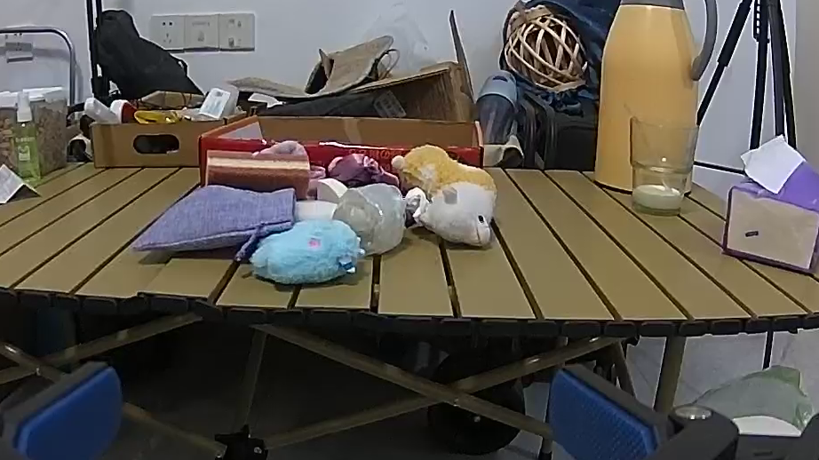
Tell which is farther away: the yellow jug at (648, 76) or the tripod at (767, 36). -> the tripod
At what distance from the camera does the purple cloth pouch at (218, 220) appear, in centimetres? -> approx. 56.2 centimetres
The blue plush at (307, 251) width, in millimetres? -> approx. 54 millimetres
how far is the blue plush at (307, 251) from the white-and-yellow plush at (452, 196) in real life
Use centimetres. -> approx. 15.9 centimetres
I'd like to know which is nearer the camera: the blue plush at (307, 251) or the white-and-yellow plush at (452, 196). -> the blue plush
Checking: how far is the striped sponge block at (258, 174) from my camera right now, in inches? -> approx. 24.5 inches
